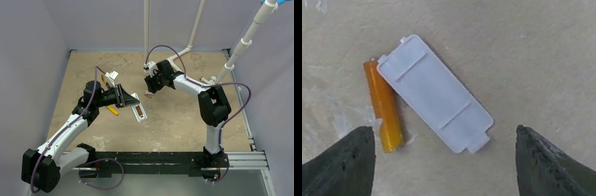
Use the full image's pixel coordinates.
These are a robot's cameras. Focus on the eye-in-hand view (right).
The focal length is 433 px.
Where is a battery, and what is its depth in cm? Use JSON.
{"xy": [383, 106], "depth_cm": 19.7}
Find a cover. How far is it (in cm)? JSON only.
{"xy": [435, 93], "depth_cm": 19.6}
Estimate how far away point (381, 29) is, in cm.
20.2
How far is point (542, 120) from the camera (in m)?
0.200
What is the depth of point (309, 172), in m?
0.097
